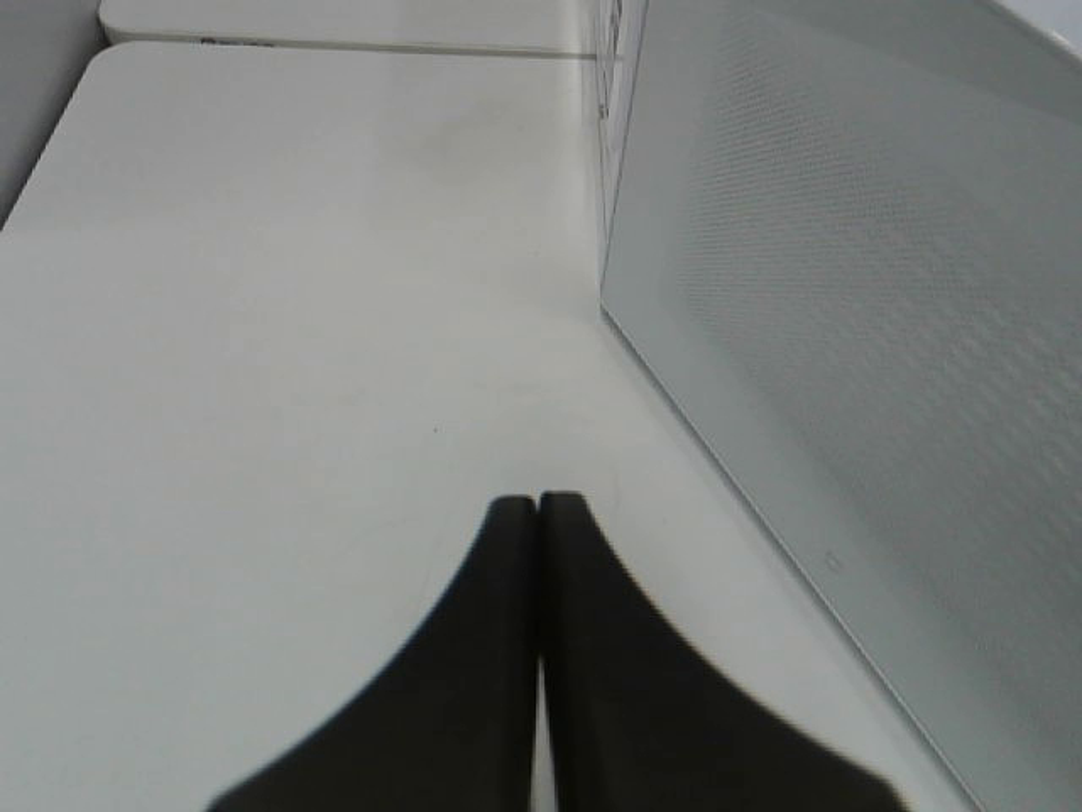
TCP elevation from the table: 0.235 m
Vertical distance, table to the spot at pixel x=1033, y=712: 0.079 m
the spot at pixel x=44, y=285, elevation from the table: 0.000 m
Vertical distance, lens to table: 0.352 m
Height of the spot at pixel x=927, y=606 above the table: 0.070 m
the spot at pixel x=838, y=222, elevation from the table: 0.168 m
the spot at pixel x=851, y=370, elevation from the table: 0.125 m
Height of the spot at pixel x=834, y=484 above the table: 0.073 m
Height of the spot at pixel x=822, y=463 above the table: 0.076 m
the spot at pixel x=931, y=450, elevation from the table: 0.127 m
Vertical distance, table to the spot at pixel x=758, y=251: 0.131 m
